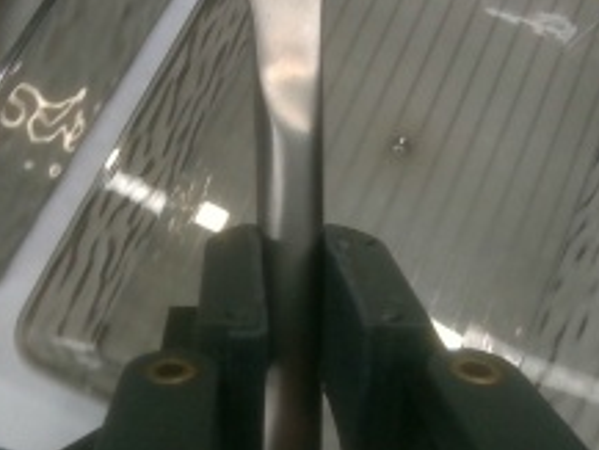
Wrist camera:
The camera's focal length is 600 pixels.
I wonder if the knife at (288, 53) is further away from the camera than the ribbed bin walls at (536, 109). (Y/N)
N

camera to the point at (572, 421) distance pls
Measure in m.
0.187 meters

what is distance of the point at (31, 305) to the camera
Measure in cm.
14.8 centimeters

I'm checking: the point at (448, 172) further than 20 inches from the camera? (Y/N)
N

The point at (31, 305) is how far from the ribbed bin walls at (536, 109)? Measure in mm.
210 millimeters

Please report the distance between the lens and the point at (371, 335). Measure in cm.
7.4 centimeters

